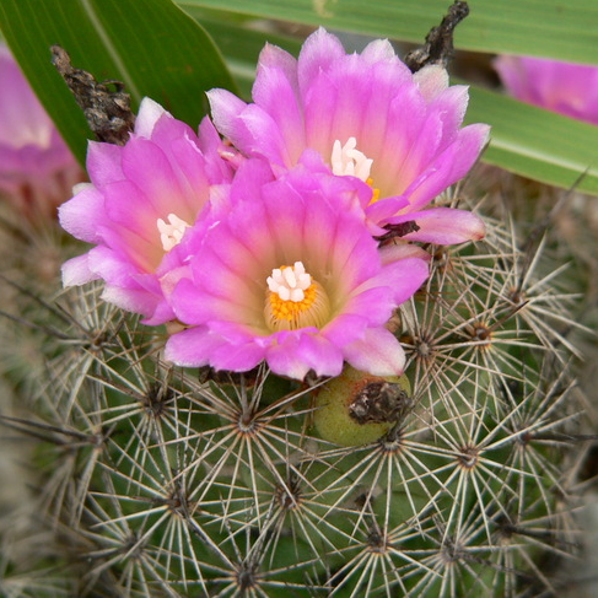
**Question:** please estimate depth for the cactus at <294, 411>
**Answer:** 14.8 cm

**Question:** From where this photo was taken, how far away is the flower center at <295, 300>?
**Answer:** 14.1 cm

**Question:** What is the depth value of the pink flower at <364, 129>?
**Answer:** 14.7 cm

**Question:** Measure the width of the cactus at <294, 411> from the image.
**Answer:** 6.9 cm

